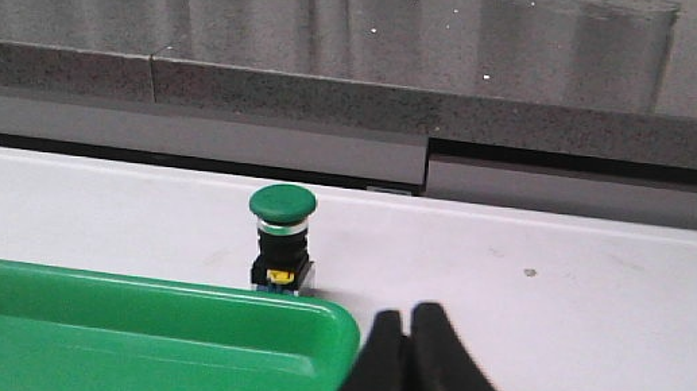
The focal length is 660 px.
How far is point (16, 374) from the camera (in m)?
0.346
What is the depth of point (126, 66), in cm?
52.7
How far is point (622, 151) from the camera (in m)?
0.510
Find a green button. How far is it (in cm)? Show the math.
Location: (277, 204)
Endpoints: (250, 204), (316, 204)
Size in pixels = 316 - 250 = 66 px
Physical size ~ 3.7 cm
Depth = focal length * physical size / size in pixels = 660 * 3.7 / 66 = 37.0 cm
